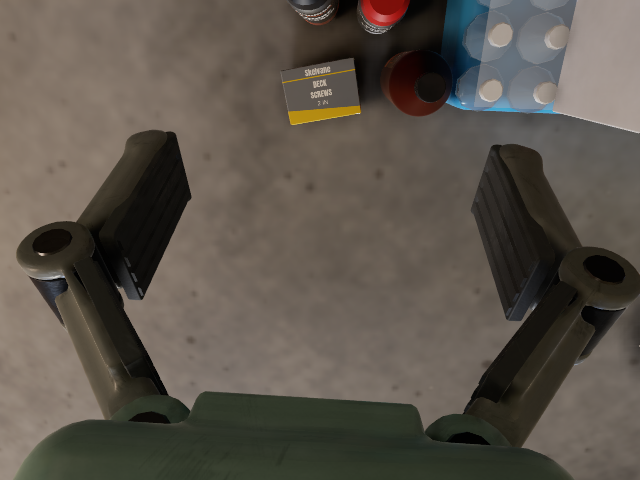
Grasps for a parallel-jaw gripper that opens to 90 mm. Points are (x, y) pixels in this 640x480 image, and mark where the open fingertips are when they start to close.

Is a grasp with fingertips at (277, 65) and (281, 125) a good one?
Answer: No

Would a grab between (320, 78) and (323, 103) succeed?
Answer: No

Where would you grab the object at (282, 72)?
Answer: [[317, 60], [327, 120]]

